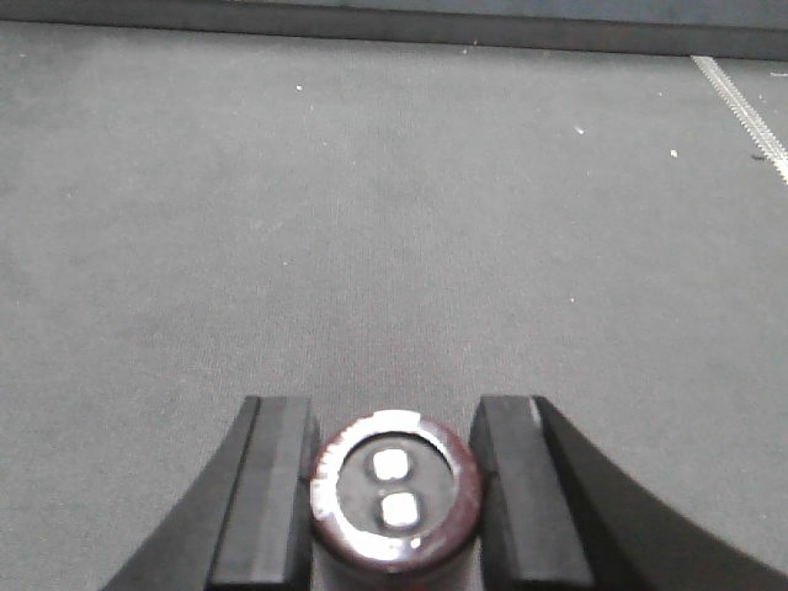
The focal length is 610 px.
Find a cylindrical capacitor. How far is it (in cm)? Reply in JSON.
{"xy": [395, 491], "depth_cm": 9.2}
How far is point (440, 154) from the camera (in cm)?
62.4
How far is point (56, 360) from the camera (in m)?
0.427
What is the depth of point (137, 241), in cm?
50.9
